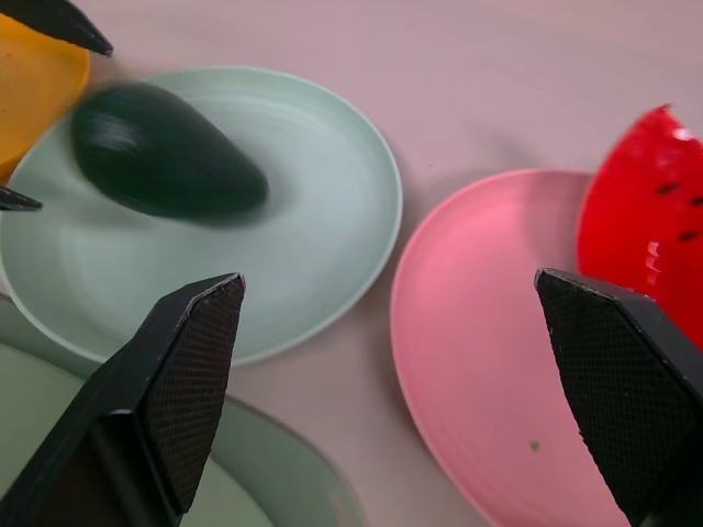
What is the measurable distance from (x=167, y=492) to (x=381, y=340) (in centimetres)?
14.1

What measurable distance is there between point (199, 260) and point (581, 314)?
0.591ft

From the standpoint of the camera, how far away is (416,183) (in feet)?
0.83

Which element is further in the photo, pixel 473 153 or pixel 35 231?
pixel 473 153

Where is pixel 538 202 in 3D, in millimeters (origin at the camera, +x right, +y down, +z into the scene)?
(109, -34, 243)

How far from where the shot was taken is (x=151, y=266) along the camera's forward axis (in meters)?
0.21

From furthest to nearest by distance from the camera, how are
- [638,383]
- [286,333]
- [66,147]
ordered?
[66,147], [286,333], [638,383]

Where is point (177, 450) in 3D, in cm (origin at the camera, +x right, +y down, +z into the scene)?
(-2.6, 2.9, 6.6)

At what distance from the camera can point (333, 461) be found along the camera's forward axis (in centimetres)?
16.8

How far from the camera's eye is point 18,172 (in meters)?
0.21

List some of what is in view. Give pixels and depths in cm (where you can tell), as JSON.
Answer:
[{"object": "pink plate", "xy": [482, 329], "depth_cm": 20.1}, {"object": "red watermelon wedge", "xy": [655, 215]}]

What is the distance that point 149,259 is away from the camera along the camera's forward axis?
8.48 inches

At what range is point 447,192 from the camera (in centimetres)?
25.1

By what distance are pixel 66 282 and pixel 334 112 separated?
0.568ft

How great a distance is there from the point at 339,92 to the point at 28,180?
0.633ft

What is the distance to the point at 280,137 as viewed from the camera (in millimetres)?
268

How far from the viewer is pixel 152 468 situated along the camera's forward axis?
0.06 meters

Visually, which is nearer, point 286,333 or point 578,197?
point 286,333
